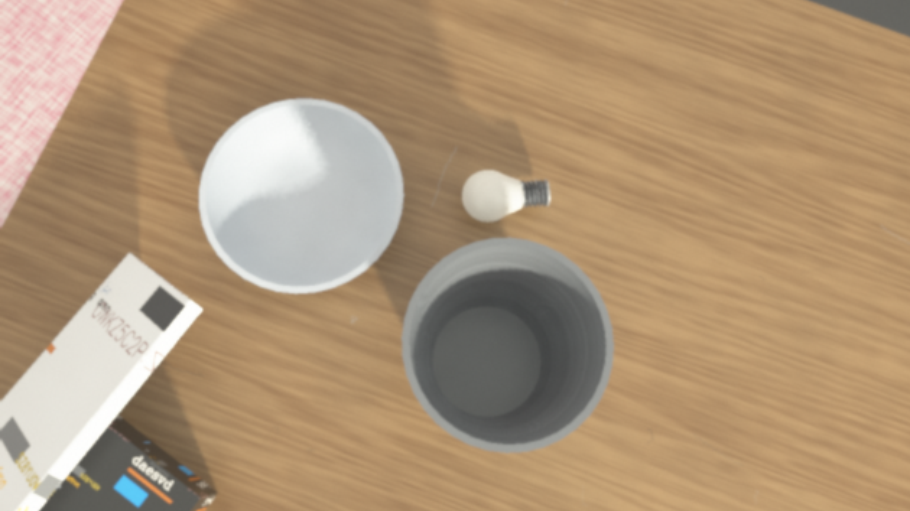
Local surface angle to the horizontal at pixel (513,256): 82 deg
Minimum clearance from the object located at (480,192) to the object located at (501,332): 3.5 cm
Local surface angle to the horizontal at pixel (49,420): 44 deg
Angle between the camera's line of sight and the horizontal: 78 deg
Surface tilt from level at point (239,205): 39 deg
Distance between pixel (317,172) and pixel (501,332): 12.2 cm
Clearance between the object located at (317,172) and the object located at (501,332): 3.6 cm
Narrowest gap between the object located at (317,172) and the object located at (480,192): 3.2 cm
